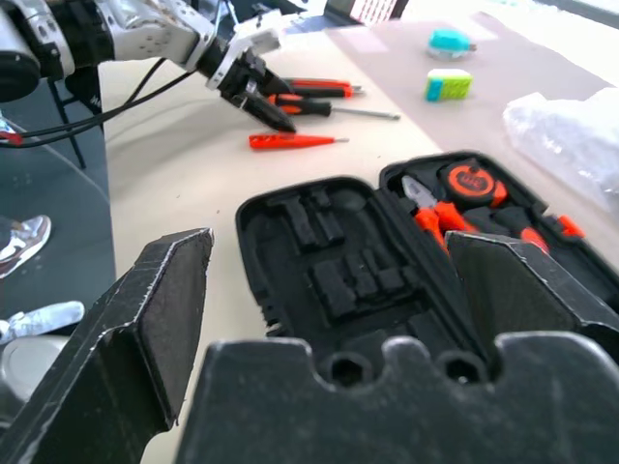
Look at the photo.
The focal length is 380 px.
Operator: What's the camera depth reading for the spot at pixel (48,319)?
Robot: 41.2 inches
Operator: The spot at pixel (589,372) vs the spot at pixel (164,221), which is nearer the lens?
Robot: the spot at pixel (589,372)
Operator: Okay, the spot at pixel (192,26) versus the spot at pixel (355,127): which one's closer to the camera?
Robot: the spot at pixel (192,26)
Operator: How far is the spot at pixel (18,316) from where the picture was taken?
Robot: 41.2 inches
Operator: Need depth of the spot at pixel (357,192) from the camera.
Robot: 15.3 inches
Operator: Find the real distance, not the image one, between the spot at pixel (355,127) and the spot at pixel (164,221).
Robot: 10.6 inches
